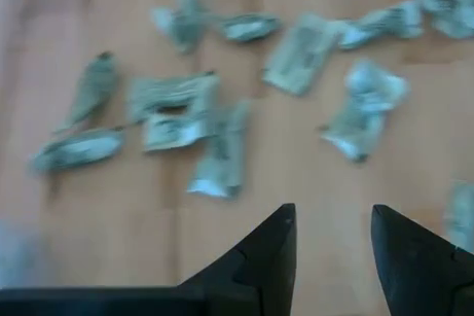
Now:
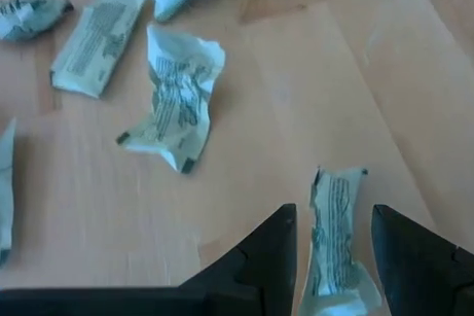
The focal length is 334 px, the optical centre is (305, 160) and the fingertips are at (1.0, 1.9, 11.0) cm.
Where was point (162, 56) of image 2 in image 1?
[359, 80]
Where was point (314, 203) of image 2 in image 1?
[453, 203]
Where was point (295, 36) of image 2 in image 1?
[442, 82]
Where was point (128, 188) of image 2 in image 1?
[318, 163]
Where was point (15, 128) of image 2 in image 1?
[245, 106]
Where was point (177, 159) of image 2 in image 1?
[358, 151]
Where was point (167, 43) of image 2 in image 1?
[366, 72]
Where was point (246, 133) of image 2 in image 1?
[404, 144]
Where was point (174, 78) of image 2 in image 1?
[363, 96]
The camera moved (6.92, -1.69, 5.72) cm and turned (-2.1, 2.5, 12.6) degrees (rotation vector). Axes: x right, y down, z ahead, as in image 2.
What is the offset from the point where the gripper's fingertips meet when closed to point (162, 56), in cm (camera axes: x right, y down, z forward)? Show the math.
Match in image 1: (359, 80)
Lens distortion: small
Without the rotation = (359, 80) rotated by (2.1, -2.5, -12.6) degrees = (325, 59)
Parallax in x = 325 − 162 = 163 px
Pixels from centre = 325 − 305 = 20 px
Depth = (focal length × move right − pixels from centre × move ahead) ÷ parallax = (334 × 6.92 − 20 × 5.72) ÷ 163 = (2311.28 − 114.4) ÷ 163 = 2196.88 ÷ 163 = 13.5 cm
Right of the camera = (x − centre x) × depth ÷ focal length = (162 − 305) × 13.5 ÷ 334 = -5.8 cm
Down from the camera = (y − centre y) × depth ÷ focal length = (56 − 160) × 13.5 ÷ 334 = -4.2 cm
Offset = (right, down, depth) − fingertips = (-5.8, -4.2, 13.5) − (1.0, 1.9, 11.0) = (-6.8, -6.1, 2.5) cm
Is that point where the fingertips would close? no
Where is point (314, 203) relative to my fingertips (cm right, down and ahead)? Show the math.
Match in image 1: (453, 203)
Lens distortion: small
Without the rotation = (453, 203) rotated by (2.1, -2.5, -12.6) degrees = (440, 159)
Parallax in x = 440 − 314 = 126 px
Pixels from centre = 440 − 305 = 135 px
Depth = (focal length × move right − pixels from centre × move ahead) ÷ parallax = (334 × 6.92 − 135 × 5.72) ÷ 126 = (2311.28 − 772.2) ÷ 126 = 1539.08 ÷ 126 = 12.2 cm
Right of the camera = (x − centre x) × depth ÷ focal length = (314 − 305) × 12.2 ÷ 334 = 0.3 cm
Down from the camera = (y − centre y) × depth ÷ focal length = (203 − 160) × 12.2 ÷ 334 = 1.6 cm
Offset = (right, down, depth) − fingertips = (0.3, 1.6, 12.2) − (1.0, 1.9, 11.0) = (-0.7, -0.3, 1.2) cm
Is that point where the fingertips would close? maybe
